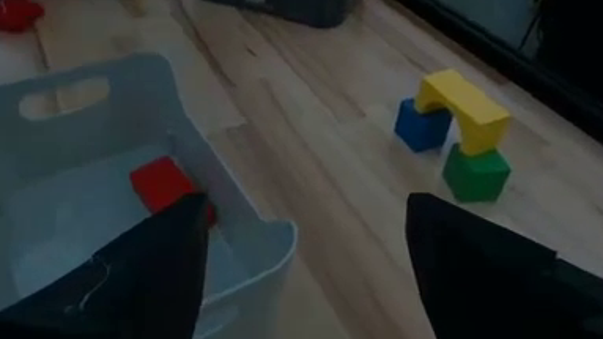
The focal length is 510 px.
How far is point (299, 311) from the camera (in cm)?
29.1
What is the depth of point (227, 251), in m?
0.313
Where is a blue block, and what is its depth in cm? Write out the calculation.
Position in the image: (421, 128)
Opposite edges: (396, 119), (446, 136)
Apparent size = √((446 - 396)² + (136 - 119)²) = 53 px
True size ≈ 3.9 cm
Depth = focal length × true size / apparent size = 510 × 3.9 / 53 = 37.5 cm
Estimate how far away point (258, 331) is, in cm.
25.3
